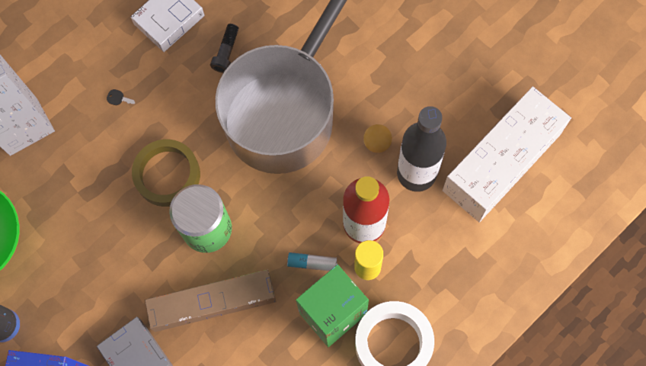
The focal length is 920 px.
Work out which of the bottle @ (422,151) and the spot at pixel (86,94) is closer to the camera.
the bottle @ (422,151)
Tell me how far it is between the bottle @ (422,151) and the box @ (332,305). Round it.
24cm
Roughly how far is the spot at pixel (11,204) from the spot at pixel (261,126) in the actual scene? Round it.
38cm
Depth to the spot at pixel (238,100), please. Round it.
143cm
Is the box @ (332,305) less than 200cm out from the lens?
yes
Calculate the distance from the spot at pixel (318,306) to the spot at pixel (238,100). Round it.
38cm
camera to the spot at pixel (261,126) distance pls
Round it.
141cm
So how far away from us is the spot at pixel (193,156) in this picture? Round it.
138cm
